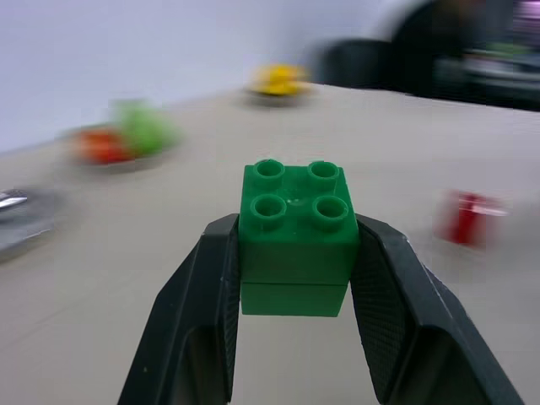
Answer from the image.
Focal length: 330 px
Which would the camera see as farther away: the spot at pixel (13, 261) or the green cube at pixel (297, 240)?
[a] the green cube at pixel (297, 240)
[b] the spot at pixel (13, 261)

b

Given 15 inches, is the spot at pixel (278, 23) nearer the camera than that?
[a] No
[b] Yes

a

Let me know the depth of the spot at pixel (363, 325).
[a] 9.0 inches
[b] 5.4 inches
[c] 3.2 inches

c

